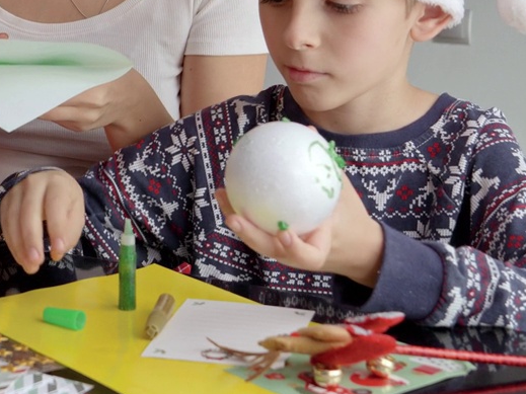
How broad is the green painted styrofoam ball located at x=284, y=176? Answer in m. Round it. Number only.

0.1

